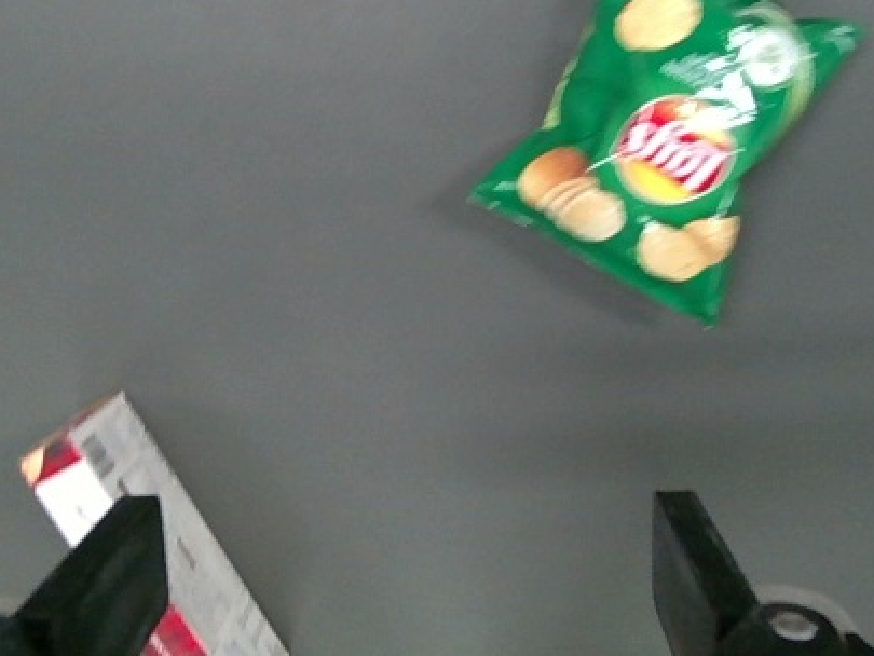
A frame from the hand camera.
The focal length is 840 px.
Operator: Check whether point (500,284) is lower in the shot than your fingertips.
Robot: no
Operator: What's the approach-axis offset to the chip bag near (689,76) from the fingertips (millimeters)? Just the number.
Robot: 343
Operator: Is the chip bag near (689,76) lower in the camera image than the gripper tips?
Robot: no
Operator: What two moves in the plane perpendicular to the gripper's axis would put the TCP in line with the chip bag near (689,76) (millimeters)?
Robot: right: 146, then up: 85
